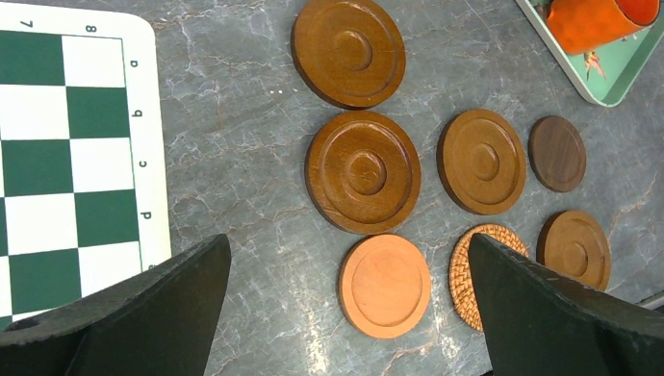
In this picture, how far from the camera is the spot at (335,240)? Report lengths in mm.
Around 355 mm
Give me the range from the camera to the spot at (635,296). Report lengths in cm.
Around 49.5 cm
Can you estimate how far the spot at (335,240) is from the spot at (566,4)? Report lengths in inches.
Around 14.7 in
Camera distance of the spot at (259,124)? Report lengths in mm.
Around 344 mm
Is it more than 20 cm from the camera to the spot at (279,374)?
Yes
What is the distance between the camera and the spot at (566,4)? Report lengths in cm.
Around 45.1 cm
